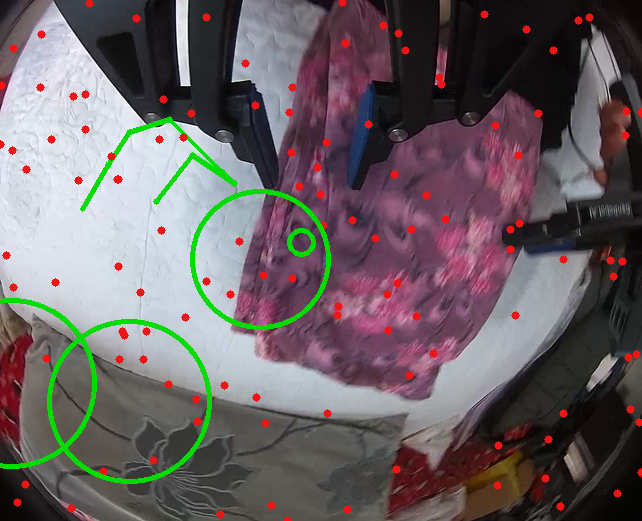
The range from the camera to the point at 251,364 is 21.2 centimetres.
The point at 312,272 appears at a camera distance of 14.1 centimetres.
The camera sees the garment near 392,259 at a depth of 13.2 centimetres.
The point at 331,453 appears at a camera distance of 24.1 centimetres.
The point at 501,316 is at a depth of 23.7 centimetres.
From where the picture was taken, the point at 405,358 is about 16.6 centimetres away.
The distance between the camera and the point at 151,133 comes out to 12.3 centimetres.
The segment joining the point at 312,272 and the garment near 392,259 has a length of 4.6 centimetres.
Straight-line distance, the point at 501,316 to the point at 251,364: 29.7 centimetres.
